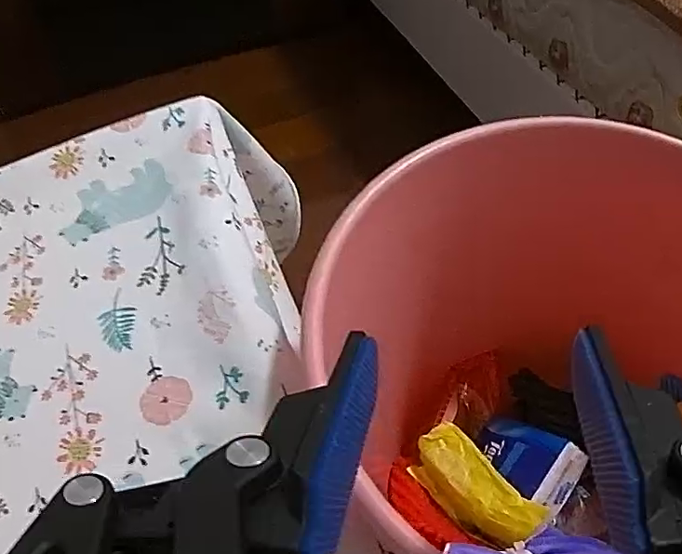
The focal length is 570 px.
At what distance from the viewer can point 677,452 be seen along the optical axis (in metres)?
0.07

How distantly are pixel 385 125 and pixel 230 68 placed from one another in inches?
16.39

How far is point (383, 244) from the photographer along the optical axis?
23.3 centimetres

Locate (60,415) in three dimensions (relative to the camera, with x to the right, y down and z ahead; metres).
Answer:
(-0.119, 0.060, 0.214)

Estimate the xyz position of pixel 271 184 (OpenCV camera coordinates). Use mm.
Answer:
(-53, -67, 423)

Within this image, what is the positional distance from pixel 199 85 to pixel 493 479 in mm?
1118

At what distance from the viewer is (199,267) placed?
0.819 feet

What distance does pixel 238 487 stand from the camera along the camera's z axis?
0.256ft

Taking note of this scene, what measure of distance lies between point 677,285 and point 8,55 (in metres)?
1.32

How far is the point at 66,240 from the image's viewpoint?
0.891 ft

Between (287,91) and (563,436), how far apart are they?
3.332 feet

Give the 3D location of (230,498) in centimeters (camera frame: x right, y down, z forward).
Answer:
(-1.7, 3.1, 7.6)

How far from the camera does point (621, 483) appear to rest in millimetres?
76

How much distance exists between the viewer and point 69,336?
0.24 meters

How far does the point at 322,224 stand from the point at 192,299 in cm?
70.3

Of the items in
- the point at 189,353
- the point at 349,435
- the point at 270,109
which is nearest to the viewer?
the point at 349,435

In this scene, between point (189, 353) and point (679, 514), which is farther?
point (189, 353)

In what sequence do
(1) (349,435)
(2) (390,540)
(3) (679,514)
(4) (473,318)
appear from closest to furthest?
1. (3) (679,514)
2. (1) (349,435)
3. (2) (390,540)
4. (4) (473,318)

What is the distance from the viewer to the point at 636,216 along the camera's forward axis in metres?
0.26

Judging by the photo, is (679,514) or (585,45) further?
(585,45)

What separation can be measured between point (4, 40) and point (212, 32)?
0.50 m

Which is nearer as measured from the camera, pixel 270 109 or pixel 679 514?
pixel 679 514

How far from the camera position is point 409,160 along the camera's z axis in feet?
0.77
